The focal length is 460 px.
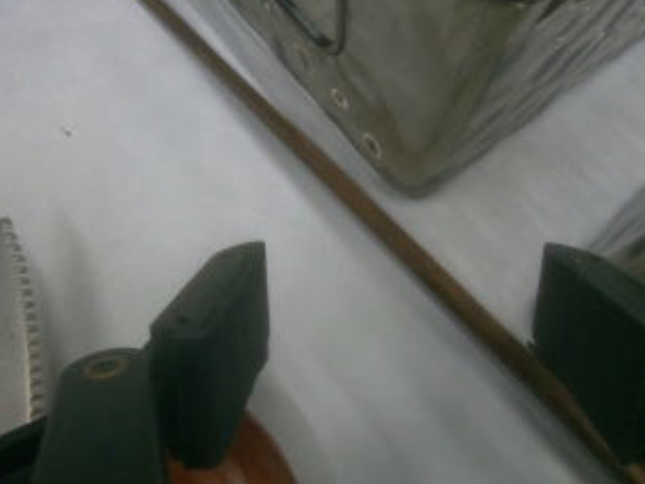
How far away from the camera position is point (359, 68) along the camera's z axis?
0.108 metres

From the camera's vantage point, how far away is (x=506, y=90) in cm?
9.9

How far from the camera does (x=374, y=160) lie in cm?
13.5

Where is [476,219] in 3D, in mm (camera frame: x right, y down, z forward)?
(47, -7, 136)

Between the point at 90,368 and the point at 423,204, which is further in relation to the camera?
the point at 423,204

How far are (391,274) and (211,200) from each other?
5.7 centimetres

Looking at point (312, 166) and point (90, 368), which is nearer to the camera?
point (90, 368)

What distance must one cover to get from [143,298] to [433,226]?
8.4 centimetres

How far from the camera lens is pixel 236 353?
0.260 ft

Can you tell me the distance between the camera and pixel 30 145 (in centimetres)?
14.5

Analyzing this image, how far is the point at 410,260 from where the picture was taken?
132 millimetres

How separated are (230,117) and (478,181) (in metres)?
0.080

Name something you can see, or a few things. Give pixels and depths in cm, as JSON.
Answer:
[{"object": "brown chopstick", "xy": [378, 213], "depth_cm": 13.6}]

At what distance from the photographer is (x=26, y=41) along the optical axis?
0.157 metres

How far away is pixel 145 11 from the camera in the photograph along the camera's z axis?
0.161 m

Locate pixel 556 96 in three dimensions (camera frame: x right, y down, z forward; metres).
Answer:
(0.074, -0.046, 0.139)

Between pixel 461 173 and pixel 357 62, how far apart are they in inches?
2.07

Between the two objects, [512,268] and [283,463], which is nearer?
[283,463]
